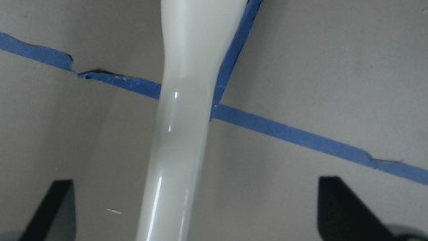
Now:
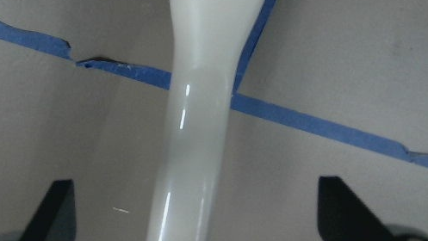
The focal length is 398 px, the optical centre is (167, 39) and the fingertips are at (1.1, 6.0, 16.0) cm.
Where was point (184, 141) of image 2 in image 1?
[172, 142]
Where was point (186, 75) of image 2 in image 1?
[174, 83]
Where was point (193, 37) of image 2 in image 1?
[181, 49]
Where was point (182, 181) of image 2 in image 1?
[169, 178]
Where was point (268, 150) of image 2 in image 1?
[247, 156]
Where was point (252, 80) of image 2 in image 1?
[233, 92]
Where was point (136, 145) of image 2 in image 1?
[129, 150]
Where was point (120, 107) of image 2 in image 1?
[116, 115]
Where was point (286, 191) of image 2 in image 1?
[264, 195]
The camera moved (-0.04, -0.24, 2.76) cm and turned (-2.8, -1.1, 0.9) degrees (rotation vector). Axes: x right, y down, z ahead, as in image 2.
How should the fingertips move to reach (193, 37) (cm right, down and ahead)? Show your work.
Same point in image 1: (181, 49)
Lens distortion: small
Corrected for the turn = (181, 49) rotated by (2.8, 1.1, -0.9) degrees = (189, 29)
Shift in y = 29 - 37 = -8 px, too small to triangulate
Depth by eye ≈ 14.3 cm
Right of the camera = (x - centre x) * depth / focal length = (193 - 167) * 14.3 / 398 = 0.9 cm
Down from the camera = (y - centre y) * depth / focal length = (37 - 39) * 14.3 / 398 = -0.1 cm
From the fingertips = (right, down, depth) - fingertips = (0.9, -0.1, 14.3) - (1.1, 6.0, 16.0) = (-0.2, -6.1, -1.7) cm
Is that point where the fingertips would close? no
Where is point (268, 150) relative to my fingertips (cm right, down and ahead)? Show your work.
Same point in image 1: (247, 156)
Lens distortion: small
Corrected for the turn = (247, 156) rotated by (2.8, 1.1, -0.9) degrees = (256, 134)
Shift in y = 134 - 150 = -16 px
Pixels from centre = 134 - 39 = 95 px
Depth = (focal length * move down - pixels from centre * move ahead) / shift = (398 * (-0.24) - 95 * 2.76) / (-16) = (-95.52 - 262.2) / (-16) = -357.72 / (-16) = 22.4 cm
Right of the camera = (x - centre x) * depth / focal length = (268 - 167) * 22.4 / 398 = 5.7 cm
Down from the camera = (y - centre y) * depth / focal length = (150 - 39) * 22.4 / 398 = 6.2 cm
From the fingertips = (right, down, depth) - fingertips = (5.7, 6.2, 22.4) - (1.1, 6.0, 16.0) = (4.6, 0.2, 6.4) cm
Is that point where the fingertips would close? no
